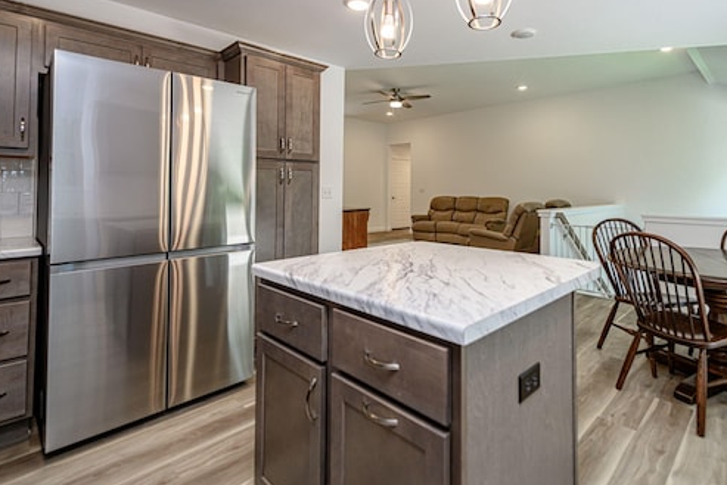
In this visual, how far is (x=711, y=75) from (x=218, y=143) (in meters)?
6.29

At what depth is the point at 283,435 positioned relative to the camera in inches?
54.8

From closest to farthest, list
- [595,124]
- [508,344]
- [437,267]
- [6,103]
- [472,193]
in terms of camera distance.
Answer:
[508,344] < [437,267] < [6,103] < [595,124] < [472,193]

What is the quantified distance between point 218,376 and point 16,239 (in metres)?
1.34

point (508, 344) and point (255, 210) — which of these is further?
point (255, 210)

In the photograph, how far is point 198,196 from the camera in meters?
2.25

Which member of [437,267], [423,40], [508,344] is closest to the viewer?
[508,344]

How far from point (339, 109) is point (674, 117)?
17.8ft

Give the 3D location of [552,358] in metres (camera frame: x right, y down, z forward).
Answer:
(0.57, 0.35, 1.13)

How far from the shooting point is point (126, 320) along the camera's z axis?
2.08m

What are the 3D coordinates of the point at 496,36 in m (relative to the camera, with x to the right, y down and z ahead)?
(1.07, -1.65, 2.86)

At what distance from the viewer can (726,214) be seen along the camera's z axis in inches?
200

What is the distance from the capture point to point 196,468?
1859 millimetres

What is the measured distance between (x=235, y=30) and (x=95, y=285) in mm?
2070

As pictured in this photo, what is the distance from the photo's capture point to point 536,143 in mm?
7189

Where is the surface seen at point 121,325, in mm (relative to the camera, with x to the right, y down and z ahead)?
(-1167, 394, 2072)

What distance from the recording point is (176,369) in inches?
89.1

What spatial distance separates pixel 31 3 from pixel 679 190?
7.54 meters

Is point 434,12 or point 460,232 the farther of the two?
point 460,232

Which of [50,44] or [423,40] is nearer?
[50,44]

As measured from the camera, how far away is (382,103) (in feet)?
24.6

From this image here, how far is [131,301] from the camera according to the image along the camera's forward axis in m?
2.09

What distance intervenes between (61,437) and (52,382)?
0.26 m
